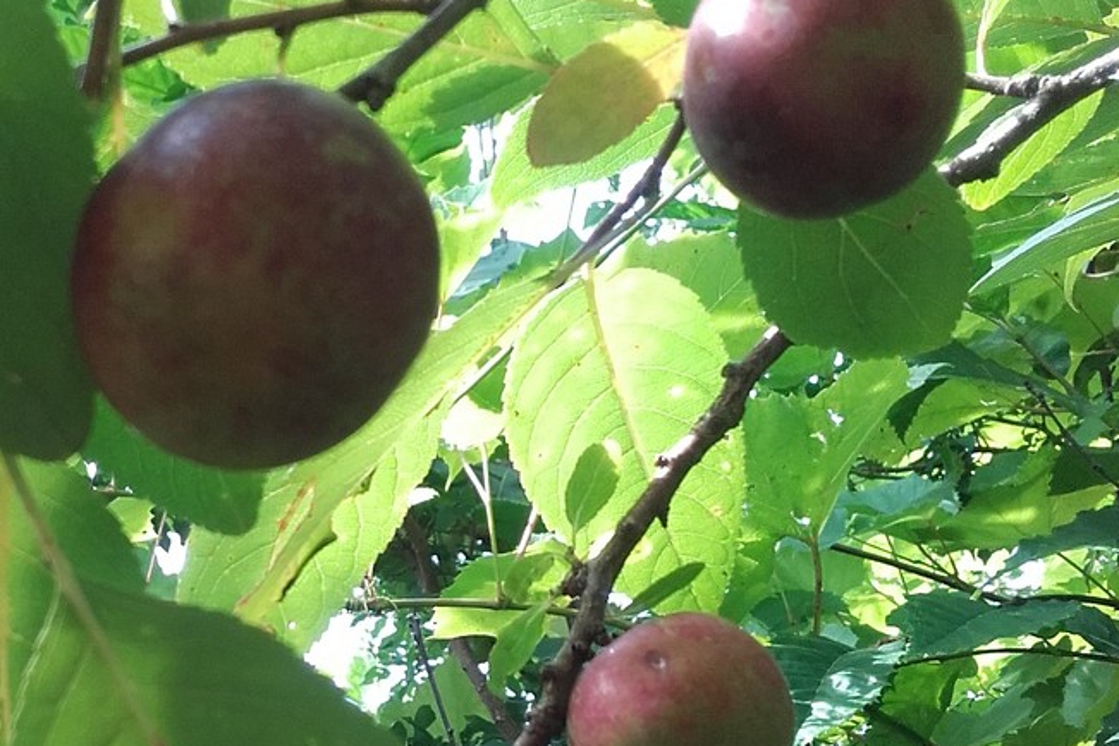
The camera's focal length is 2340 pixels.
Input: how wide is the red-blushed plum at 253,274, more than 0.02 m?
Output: yes
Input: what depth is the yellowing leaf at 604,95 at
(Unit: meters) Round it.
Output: around 0.28 m
